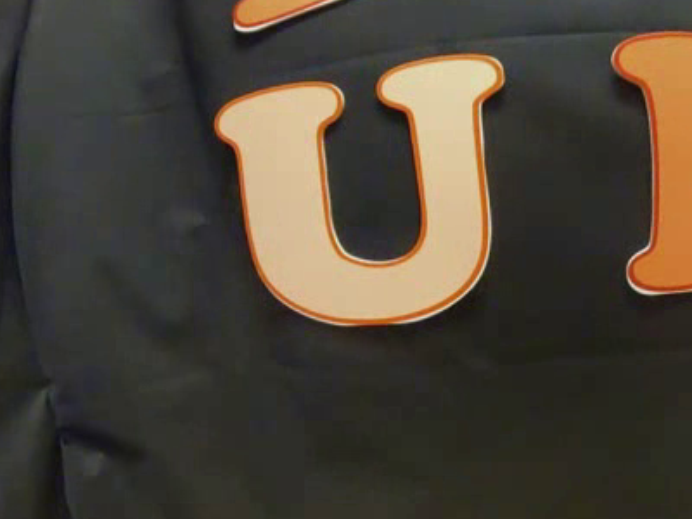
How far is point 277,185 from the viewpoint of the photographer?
2.041 feet

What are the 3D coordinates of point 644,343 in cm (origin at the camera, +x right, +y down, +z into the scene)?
(30.6, 9.7, 50.6)

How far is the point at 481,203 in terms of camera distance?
545 mm

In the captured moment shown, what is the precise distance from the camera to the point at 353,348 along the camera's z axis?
0.61 m

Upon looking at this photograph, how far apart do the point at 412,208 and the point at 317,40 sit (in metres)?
0.25

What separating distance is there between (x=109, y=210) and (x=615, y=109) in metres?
0.59

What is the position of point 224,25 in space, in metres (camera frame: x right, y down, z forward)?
(-0.171, -0.331, 0.636)

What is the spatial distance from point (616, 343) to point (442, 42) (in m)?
0.41

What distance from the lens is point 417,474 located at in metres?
0.60

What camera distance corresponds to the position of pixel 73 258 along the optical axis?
0.64 meters

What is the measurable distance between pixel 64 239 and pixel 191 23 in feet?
1.12

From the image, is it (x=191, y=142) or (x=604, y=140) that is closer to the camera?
(x=604, y=140)

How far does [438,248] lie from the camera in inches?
22.11

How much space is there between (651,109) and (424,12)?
270 millimetres

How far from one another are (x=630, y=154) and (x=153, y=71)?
593 millimetres

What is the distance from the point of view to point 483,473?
57.1cm

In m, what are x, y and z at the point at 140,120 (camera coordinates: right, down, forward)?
(-0.274, -0.203, 0.669)

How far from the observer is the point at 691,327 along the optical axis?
488mm

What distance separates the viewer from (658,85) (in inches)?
18.58
